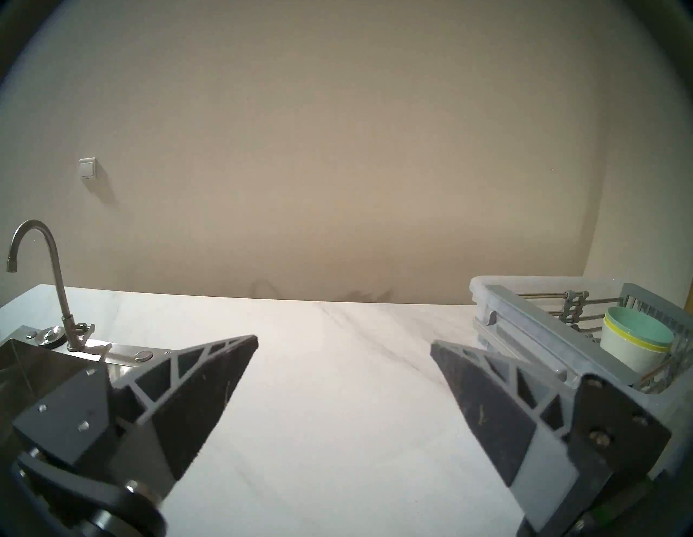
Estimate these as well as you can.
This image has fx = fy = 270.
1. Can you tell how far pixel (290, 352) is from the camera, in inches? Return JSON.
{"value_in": 21.9}
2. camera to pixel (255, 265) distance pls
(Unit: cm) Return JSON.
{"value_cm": 101.0}
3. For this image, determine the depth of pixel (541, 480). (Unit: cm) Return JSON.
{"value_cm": 4.6}
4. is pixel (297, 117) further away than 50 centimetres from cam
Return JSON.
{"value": true}
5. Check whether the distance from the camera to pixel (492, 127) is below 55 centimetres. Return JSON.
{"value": false}
